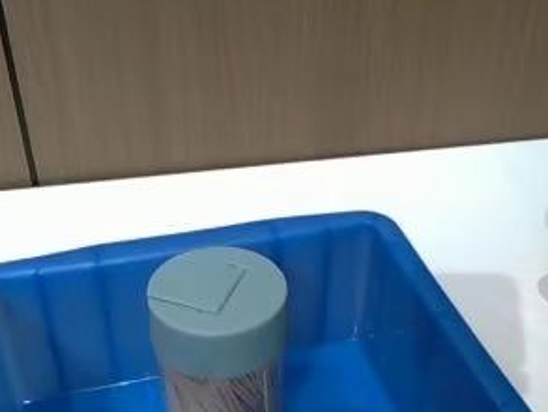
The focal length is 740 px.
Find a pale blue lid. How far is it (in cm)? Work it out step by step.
Pixel: (216, 298)
Edge pixels: (150, 312), (285, 312)
Size in pixels = 285 - 150 = 135 px
Actual size ≈ 4.4 cm
Distance from the camera = focal length * actual size / size in pixels = 740 * 4.4 / 135 = 24.1 cm
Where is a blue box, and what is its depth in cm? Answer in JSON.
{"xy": [393, 390], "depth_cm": 31.8}
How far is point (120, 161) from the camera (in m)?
0.472
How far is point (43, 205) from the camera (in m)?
0.449
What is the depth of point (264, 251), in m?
0.307
